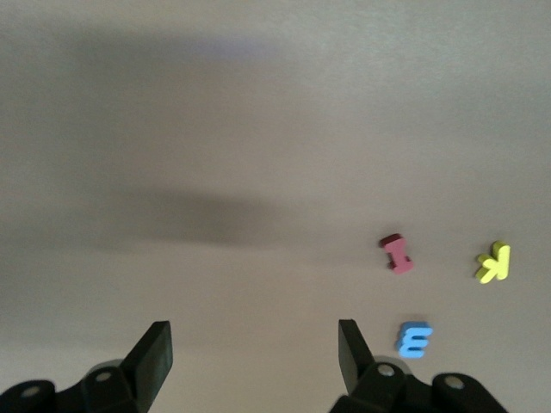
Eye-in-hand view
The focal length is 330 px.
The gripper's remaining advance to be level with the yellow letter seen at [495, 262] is 10.0 cm.
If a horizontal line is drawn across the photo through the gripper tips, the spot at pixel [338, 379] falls below it.
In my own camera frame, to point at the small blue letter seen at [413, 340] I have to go down.
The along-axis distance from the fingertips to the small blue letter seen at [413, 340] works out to 12.4 cm.
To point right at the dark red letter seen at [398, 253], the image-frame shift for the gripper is up.
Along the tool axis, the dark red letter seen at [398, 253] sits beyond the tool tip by 9.3 cm.
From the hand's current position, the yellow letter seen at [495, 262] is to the right.
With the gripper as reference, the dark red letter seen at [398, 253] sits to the right.
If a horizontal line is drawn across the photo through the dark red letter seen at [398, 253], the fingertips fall below it.
